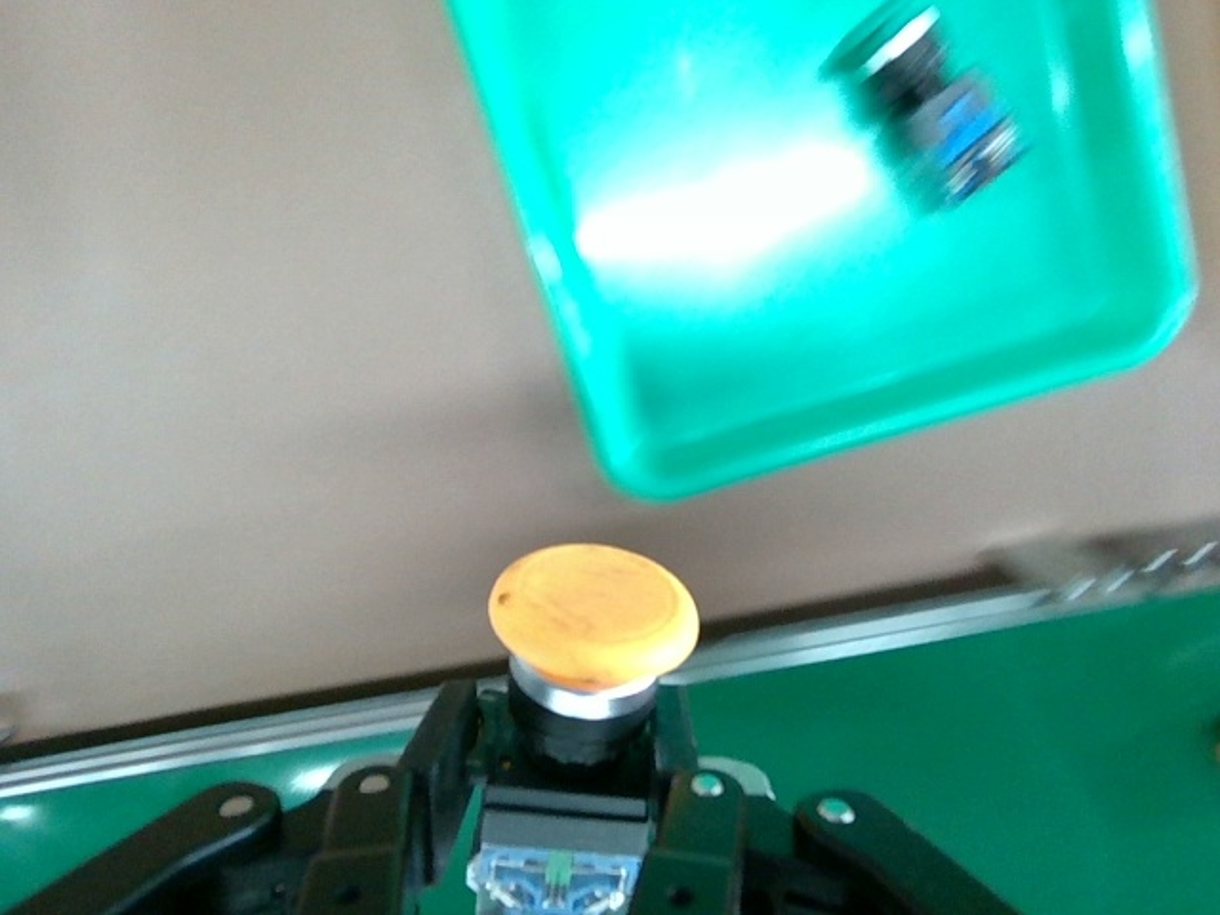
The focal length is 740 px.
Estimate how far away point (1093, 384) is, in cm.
32.7
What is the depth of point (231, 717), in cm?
40.5
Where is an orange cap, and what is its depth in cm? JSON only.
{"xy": [593, 616], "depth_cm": 13.7}
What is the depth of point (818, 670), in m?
0.296
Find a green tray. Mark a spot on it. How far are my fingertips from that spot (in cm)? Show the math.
Where the fingertips would meet: pixel (566, 729), depth ≈ 16.4 cm
Green tray: pixel (666, 382), depth ≈ 34.3 cm
Forward = object depth - fingertip depth = 34.3 - 16.4 = 17.9 cm
Right of the fingertips ≈ 3.5 cm
Down from the fingertips ≈ -9.6 cm
Straight-line distance = √(forward² + right² + down²) = √(17.9² + 3.5² + (-9.6)²) = 20.6 cm
